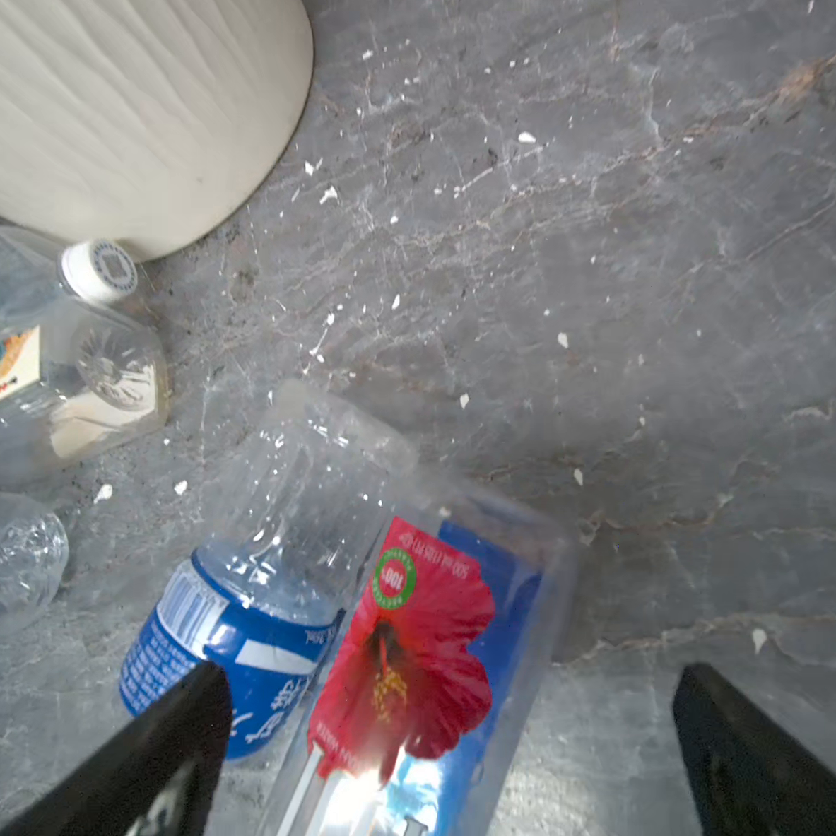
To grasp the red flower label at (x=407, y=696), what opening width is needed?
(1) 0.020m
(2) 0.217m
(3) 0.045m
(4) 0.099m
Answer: (3)
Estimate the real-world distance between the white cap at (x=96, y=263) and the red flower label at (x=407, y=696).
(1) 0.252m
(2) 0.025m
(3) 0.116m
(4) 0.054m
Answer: (1)
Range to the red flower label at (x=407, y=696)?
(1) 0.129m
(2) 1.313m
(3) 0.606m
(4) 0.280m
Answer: (1)
